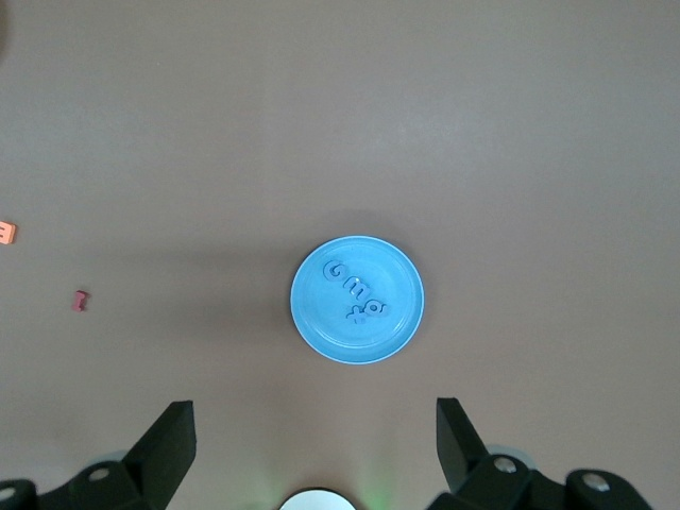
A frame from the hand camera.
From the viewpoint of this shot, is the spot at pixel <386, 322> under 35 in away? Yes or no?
Yes.
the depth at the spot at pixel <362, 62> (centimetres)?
57.3 cm.
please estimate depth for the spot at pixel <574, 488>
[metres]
0.095 m.
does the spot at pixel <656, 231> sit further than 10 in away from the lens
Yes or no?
Yes.
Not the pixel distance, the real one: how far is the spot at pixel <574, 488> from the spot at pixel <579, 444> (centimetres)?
71.6 cm.
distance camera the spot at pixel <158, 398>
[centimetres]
67.0 cm.
